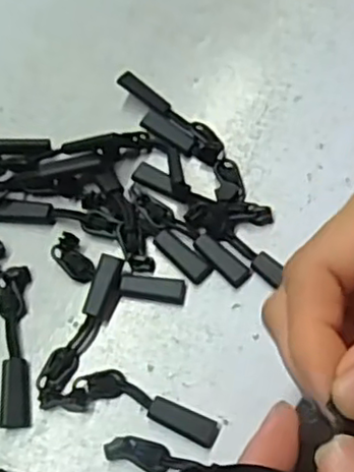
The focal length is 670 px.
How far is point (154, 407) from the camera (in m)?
0.233
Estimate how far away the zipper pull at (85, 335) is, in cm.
24.4
